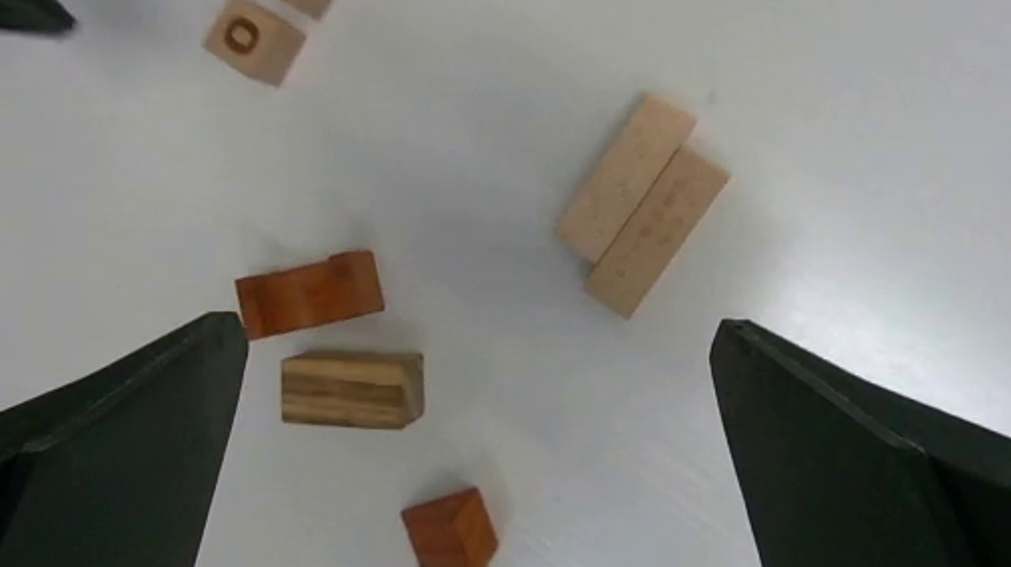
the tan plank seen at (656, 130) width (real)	24 millimeters
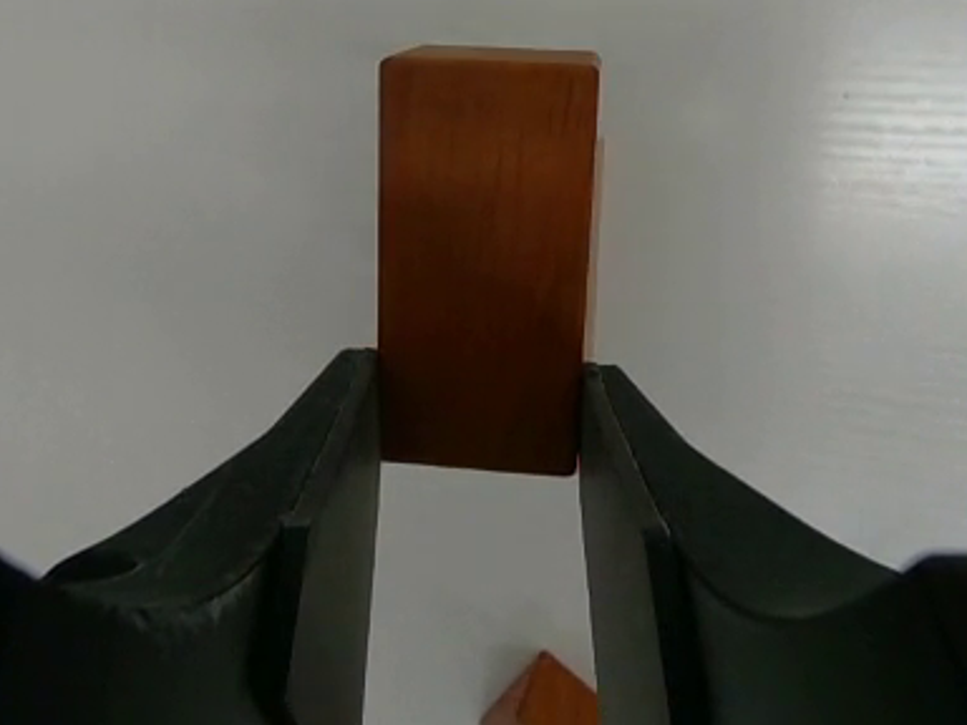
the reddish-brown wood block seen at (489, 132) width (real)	29 millimeters
